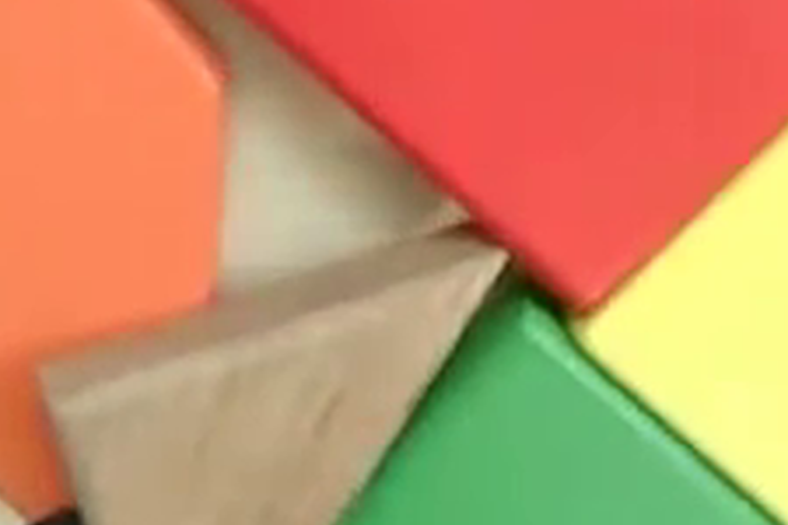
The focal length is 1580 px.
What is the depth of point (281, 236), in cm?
12.2
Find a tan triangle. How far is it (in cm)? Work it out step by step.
Location: (246, 432)
Endpoints: (86, 351), (340, 513)
Span in the image = √((340 − 86)² + (513 − 351)²) = 301 px
Actual span ≈ 2.3 cm
Depth = focal length × actual span / span in the image = 1580 × 2.3 / 301 = 12.1 cm
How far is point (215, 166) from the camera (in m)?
0.115
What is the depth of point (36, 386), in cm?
12.1
